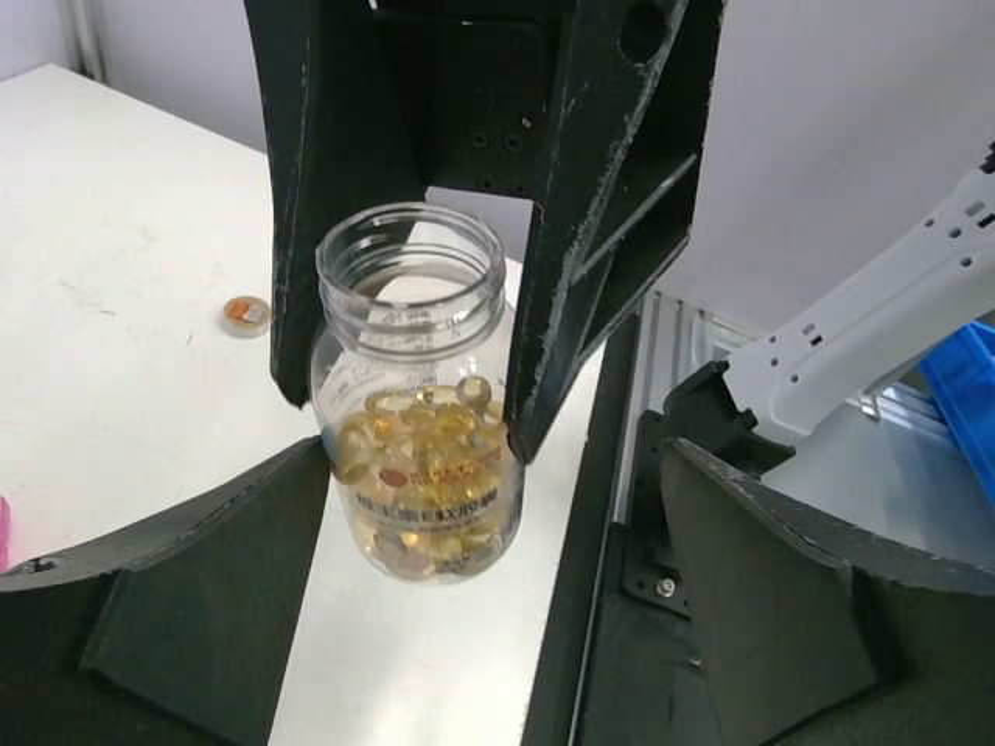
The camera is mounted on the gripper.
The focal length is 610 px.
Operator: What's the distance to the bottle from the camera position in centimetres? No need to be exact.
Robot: 11 cm
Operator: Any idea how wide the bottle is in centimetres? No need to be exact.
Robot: 4 cm
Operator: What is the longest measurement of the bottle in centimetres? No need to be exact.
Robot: 9 cm
